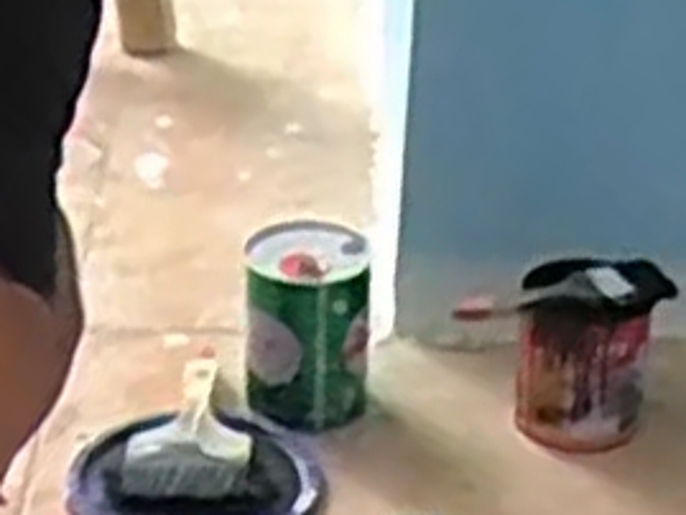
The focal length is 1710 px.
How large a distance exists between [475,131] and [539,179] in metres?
0.077

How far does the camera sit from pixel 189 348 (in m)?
1.447

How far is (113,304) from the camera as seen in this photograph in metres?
1.536

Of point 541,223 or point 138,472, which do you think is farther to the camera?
point 541,223

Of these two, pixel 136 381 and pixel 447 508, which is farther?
pixel 136 381

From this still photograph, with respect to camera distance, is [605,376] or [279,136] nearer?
[605,376]

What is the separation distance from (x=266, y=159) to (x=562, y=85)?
0.395 m

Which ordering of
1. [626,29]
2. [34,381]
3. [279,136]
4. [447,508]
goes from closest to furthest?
[34,381] → [447,508] → [626,29] → [279,136]

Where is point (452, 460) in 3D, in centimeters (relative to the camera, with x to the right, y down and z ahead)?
(8.4, 15.6, 130.9)

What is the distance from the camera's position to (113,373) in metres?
1.472

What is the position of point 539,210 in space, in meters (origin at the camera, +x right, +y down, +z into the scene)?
(0.188, -0.045, 1.628)

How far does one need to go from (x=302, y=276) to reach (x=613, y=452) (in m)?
0.276

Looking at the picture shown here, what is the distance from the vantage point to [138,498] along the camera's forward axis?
125.9 centimetres

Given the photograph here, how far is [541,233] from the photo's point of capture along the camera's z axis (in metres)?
1.651

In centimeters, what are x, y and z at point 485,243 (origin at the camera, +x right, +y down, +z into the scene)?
(14.2, -1.4, 169.3)

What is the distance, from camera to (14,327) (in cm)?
68.0

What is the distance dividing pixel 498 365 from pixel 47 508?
41.5 cm

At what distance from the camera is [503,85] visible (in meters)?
1.519

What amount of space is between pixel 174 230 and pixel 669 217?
0.470m

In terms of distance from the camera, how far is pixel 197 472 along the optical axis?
49.93 inches

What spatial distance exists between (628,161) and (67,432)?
1.793 feet

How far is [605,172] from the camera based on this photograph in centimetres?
154.9

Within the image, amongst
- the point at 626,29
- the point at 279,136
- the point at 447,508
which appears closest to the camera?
the point at 447,508
